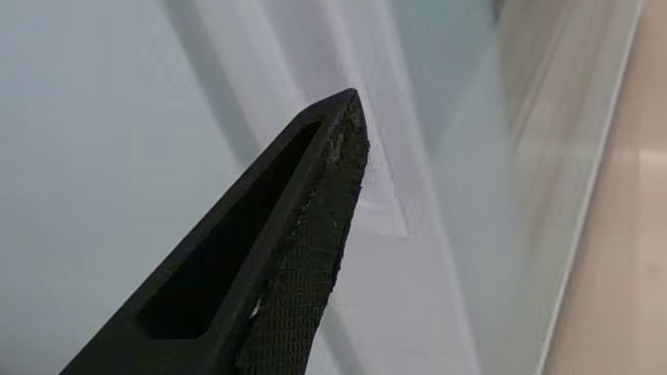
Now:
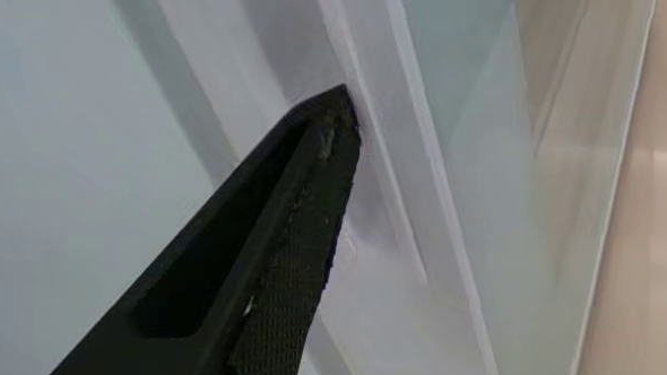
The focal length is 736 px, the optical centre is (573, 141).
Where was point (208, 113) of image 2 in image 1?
[241, 100]
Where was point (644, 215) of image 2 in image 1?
[626, 207]
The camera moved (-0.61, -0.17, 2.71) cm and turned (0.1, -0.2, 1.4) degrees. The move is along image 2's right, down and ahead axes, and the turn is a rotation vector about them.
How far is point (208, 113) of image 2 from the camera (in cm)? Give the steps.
Same point in image 1: (241, 100)
Lens distortion: small
Without the rotation = (241, 100) rotated by (-0.1, 0.2, -1.4) degrees = (243, 109)
Parallax in x = 243 - 208 = 35 px
Pixels from centre = 243 - 573 = -330 px
Depth = (focal length × move right - pixels from centre × move ahead) / parallax = (736 × (-0.61) - (-330) × 2.71) / 35 = (-448.96 - (-894.3)) / 35 = 445.34 / 35 = 12.7 cm
